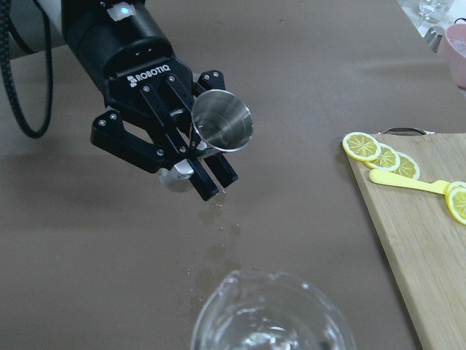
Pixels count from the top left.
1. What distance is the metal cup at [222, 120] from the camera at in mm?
270 millimeters
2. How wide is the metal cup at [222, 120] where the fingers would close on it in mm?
46 millimeters
